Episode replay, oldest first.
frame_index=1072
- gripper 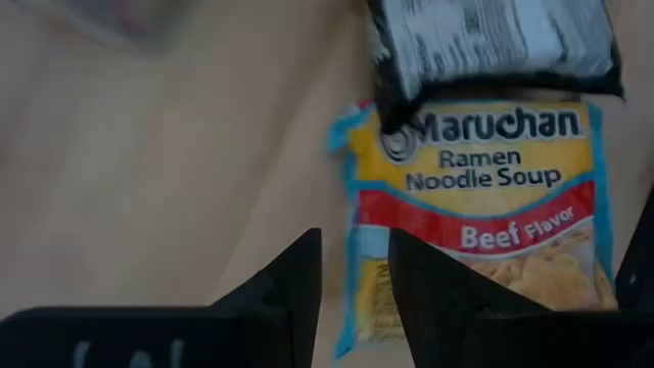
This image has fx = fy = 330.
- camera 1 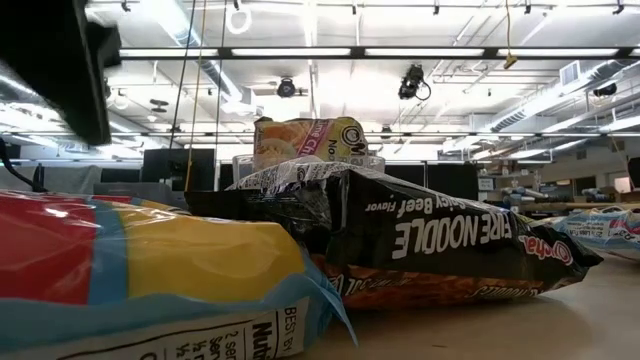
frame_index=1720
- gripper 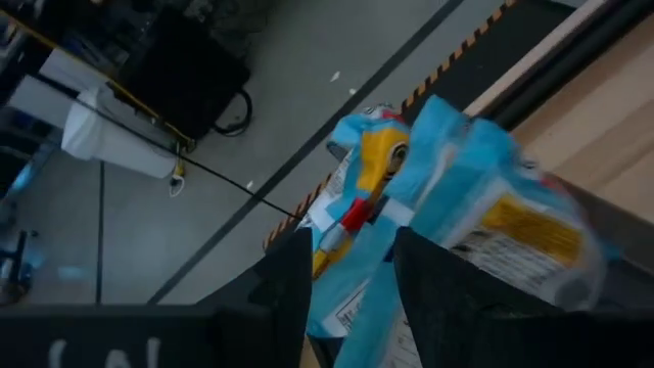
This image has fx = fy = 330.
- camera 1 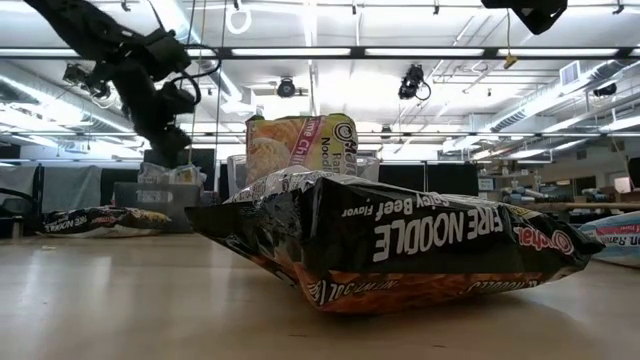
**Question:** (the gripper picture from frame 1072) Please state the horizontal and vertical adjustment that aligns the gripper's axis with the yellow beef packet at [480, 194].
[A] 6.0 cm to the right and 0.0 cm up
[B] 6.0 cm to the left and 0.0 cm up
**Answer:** A

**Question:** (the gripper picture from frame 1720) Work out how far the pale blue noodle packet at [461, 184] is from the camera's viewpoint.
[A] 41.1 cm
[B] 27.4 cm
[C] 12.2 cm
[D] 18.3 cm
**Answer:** C

